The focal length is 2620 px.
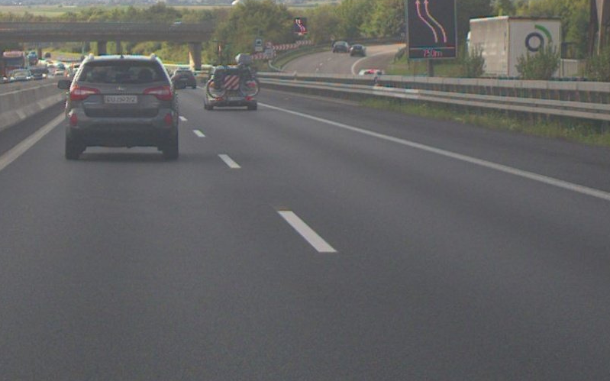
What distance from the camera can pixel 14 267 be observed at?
63.5 feet

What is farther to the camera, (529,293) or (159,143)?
(159,143)

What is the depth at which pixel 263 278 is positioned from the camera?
61.5ft

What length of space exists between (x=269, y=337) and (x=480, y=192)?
1639cm

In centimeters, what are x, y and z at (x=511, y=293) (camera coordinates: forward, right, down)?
(1763, 137, 68)

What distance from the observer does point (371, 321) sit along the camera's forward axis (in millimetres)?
15666

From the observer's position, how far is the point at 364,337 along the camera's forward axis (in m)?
14.8

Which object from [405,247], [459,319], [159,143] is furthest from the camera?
[159,143]

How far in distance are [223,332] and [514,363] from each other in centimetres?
217

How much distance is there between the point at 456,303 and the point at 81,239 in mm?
6713

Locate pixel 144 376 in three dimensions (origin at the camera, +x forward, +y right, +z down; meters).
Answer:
(12.92, -0.79, 0.91)

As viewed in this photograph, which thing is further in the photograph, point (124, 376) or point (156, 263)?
point (156, 263)

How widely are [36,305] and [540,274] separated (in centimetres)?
446

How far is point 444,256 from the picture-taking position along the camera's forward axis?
69.2 feet

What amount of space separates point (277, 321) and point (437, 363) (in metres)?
2.26

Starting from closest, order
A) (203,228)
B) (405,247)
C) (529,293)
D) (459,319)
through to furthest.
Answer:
(459,319), (529,293), (405,247), (203,228)

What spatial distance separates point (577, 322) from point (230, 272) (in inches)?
159

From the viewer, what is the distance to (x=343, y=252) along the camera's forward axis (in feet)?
70.2

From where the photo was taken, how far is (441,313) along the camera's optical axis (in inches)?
646

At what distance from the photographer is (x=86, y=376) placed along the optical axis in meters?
12.9

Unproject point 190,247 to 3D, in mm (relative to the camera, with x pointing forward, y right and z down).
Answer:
(21976, -960, 472)

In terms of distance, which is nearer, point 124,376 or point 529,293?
point 124,376

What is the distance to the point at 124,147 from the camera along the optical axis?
135ft
